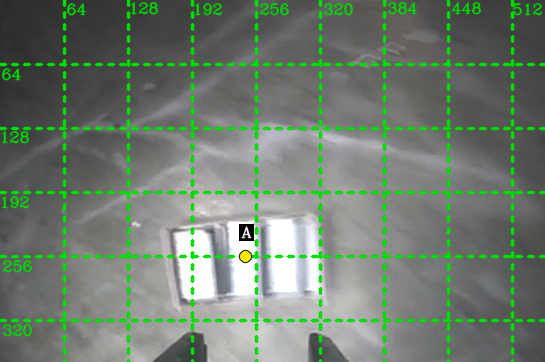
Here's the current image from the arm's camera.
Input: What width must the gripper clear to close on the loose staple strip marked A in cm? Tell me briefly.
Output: Just about 3.0cm.
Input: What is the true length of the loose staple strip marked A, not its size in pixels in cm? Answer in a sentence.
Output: I make the loose staple strip marked A about 5.7cm.
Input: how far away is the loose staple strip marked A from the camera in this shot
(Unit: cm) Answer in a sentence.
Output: I'd say 23.2cm.
